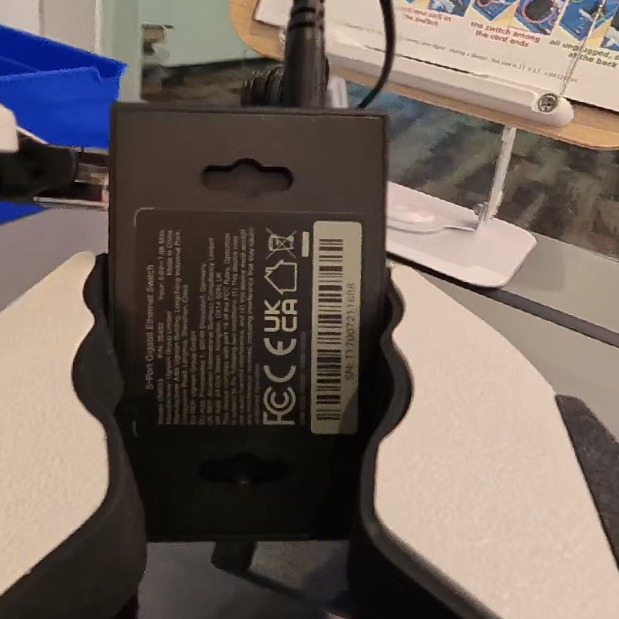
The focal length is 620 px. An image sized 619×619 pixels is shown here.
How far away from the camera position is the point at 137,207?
0.365 ft

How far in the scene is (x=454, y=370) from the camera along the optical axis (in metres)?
0.10

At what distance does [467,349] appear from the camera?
10.2cm

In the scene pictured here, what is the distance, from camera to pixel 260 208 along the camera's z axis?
4.49 inches

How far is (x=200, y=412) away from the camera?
11.4 cm

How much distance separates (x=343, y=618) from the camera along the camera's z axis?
22.2 centimetres

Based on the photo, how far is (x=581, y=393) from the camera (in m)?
0.39

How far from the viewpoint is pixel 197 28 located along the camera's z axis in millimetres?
4633
